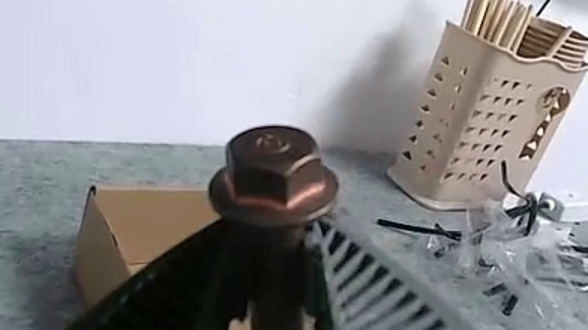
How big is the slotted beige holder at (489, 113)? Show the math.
Physical size ≈ 15.4 cm
Edge pixels: (451, 209), (513, 55)
Apparent size = √((513 - 451)² + (209 - 55)²) = 166 px
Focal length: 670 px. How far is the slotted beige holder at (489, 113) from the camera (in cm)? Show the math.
Distance from the camera = focal length × physical size / apparent size = 670 × 15.4 / 166 = 62.2 cm
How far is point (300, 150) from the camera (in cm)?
11.5
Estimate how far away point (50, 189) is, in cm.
44.2
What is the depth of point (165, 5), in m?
0.515
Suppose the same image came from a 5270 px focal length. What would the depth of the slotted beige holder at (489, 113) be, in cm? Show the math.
Distance from the camera = focal length × physical size / apparent size = 5270 × 15.4 / 166 = 488.9 cm
